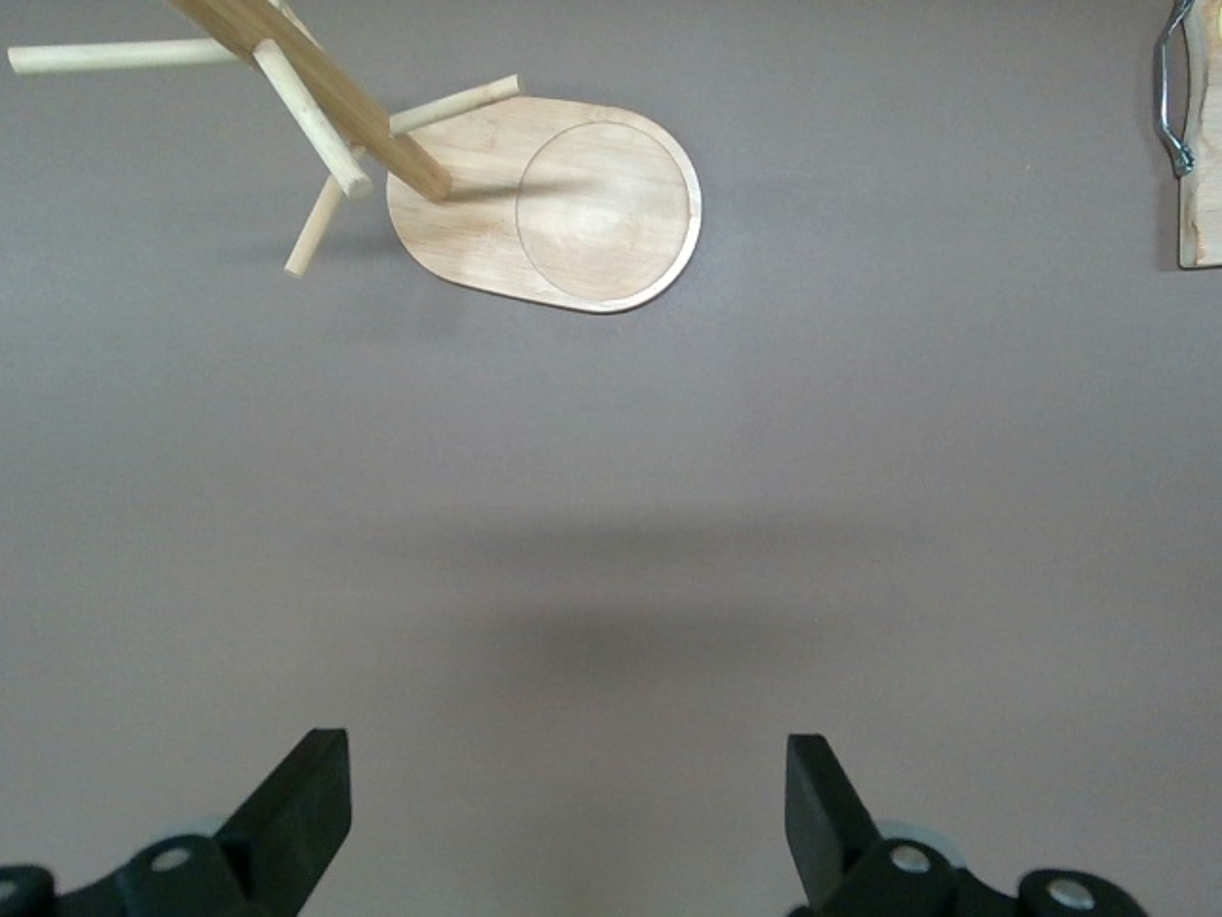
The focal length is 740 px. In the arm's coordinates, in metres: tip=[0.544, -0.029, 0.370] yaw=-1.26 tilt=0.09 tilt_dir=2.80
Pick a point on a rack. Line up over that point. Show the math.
Rack: pixel (556, 199)
Spot straight below the gripper: (631, 468)
Error right in the image ≈ -0.047 m
Error up in the image ≈ 0.190 m
Image right, in the arm's axes = (cos(yaw), sin(yaw)) = (cos(-1.26), sin(-1.26)) = (0.306, -0.952)
Image up, in the arm's axes = (-sin(yaw), cos(yaw)) = (0.952, 0.306)
Move = error right · image right + error up · image up = -0.047 · (0.306, -0.952) + 0.190 · (0.952, 0.306) = (0.166, 0.103) m
Goal = tip + move = (0.544, -0.029) + (0.166, 0.103) = (0.710, 0.074) m
Length of the move = √(0.166² + 0.103²) = 0.195 m
Lined up before the move (within 0.02 m)? 0.195 ≥ 0.02, so no
